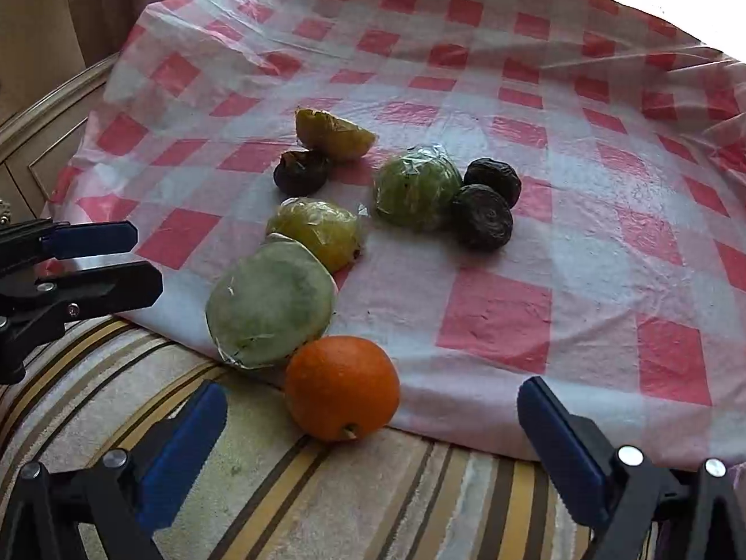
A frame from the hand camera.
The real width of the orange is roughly 0.04 m.
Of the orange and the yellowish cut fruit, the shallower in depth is the orange.
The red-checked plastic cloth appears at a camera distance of 0.19 m.
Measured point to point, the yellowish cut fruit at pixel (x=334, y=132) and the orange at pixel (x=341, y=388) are 0.18 m apart.
